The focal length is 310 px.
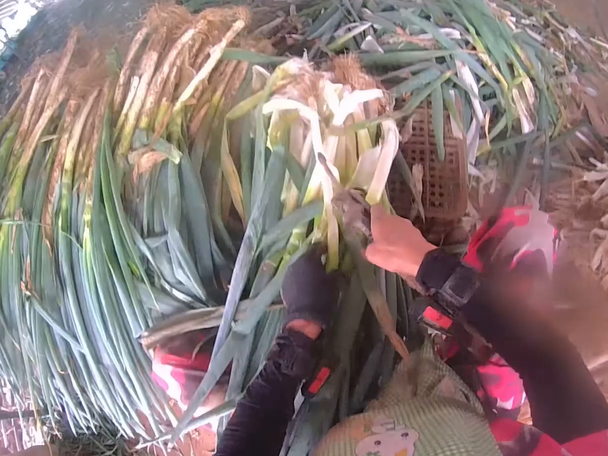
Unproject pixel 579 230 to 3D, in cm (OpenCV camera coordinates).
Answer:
(75.8, -1.1, 60.2)

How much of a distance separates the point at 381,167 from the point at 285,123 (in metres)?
0.22

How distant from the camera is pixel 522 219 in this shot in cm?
35.4

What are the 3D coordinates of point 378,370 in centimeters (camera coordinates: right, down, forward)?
(11.7, 22.5, 44.2)

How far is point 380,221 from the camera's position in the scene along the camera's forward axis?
1.379ft

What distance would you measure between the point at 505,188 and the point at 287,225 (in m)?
0.74

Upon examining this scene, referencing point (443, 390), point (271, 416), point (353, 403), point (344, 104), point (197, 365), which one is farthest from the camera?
point (344, 104)

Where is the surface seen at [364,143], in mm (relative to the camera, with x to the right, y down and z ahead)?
(124, -179, 622)

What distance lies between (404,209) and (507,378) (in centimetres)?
38.9

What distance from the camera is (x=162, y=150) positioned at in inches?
22.67

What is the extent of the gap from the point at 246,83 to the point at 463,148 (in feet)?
1.83

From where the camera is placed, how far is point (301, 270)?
16.76 inches

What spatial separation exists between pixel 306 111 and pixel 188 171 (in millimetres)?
269

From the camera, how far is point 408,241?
1.267 feet

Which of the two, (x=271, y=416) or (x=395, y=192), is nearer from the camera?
(x=271, y=416)

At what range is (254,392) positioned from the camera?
33.1 centimetres

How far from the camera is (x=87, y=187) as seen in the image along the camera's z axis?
0.54m

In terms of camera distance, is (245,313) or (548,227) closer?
(548,227)

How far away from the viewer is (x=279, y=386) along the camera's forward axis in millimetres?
336

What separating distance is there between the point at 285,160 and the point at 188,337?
383mm

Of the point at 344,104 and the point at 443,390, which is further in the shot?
the point at 344,104

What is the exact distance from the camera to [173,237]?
1.736 feet

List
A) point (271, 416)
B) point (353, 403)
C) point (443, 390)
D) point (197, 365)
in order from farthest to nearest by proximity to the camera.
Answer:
1. point (197, 365)
2. point (353, 403)
3. point (443, 390)
4. point (271, 416)
